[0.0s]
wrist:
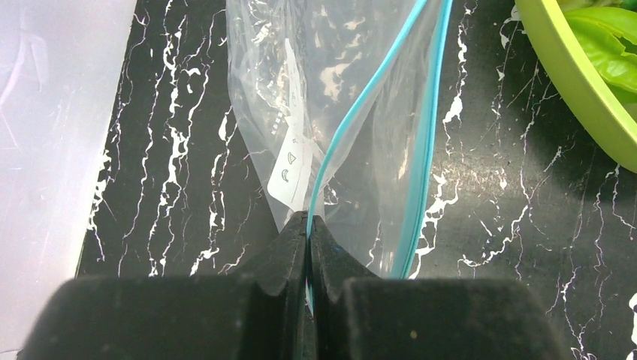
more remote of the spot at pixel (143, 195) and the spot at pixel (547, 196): The spot at pixel (143, 195)
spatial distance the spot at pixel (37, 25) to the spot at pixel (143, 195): 20 centimeters
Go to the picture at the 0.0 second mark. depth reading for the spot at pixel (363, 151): 34 centimeters
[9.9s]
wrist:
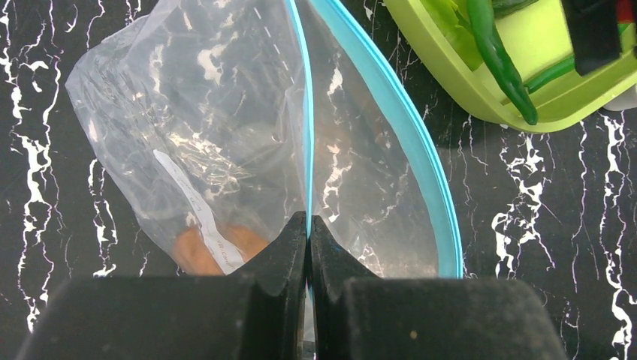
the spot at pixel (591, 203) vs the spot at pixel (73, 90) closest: The spot at pixel (73, 90)
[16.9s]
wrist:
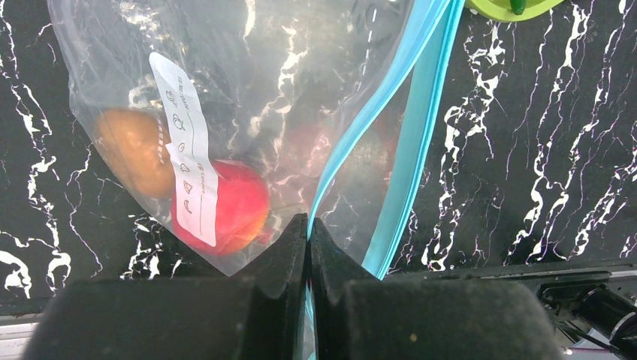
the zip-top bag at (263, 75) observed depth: 31 centimeters
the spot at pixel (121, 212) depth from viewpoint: 32 centimeters
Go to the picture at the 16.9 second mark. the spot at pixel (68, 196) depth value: 31 centimeters
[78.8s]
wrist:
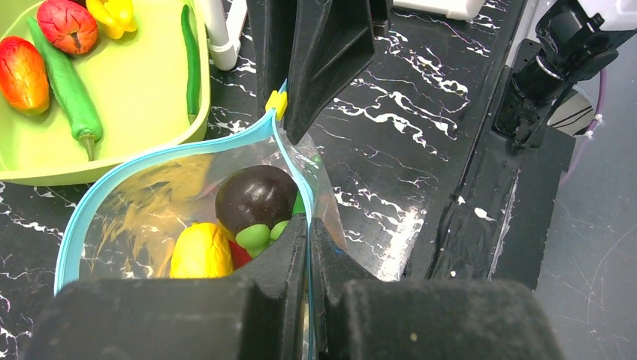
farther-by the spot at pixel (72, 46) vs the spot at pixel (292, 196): 21 centimeters
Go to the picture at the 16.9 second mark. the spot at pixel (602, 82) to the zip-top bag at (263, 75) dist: 40 centimeters
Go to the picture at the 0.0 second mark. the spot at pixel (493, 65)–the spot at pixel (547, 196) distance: 13 centimeters
